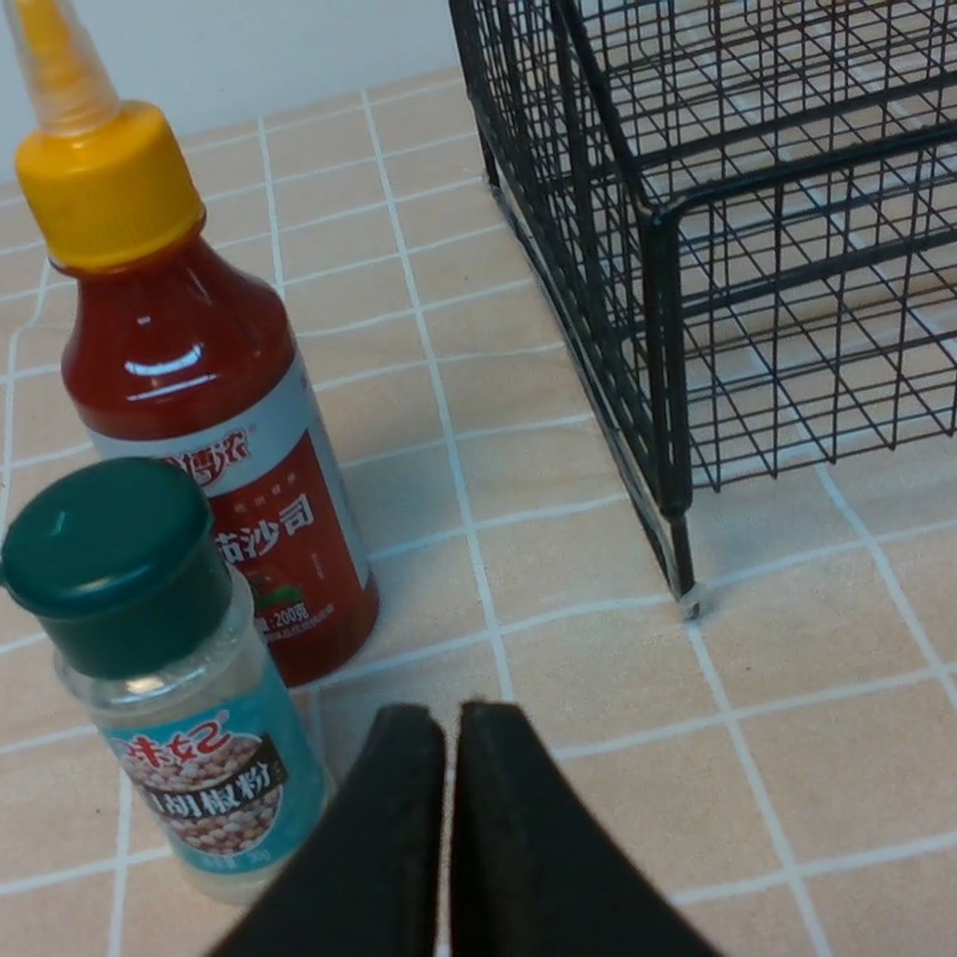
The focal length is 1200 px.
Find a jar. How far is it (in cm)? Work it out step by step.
Position in the image: (174, 679)
Edges: (97, 728), (254, 623)
Size in pixels = √((254 - 97)² + (728 - 623)²) = 189 px
Physical size ≈ 3.3 cm
Distance = focal length × physical size / size in pixels = 1200 × 3.3 / 189 = 21.0 cm
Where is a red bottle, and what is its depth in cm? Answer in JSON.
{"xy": [192, 386], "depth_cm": 23.9}
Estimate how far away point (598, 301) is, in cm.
29.6
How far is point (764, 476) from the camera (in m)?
0.320
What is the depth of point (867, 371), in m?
0.342
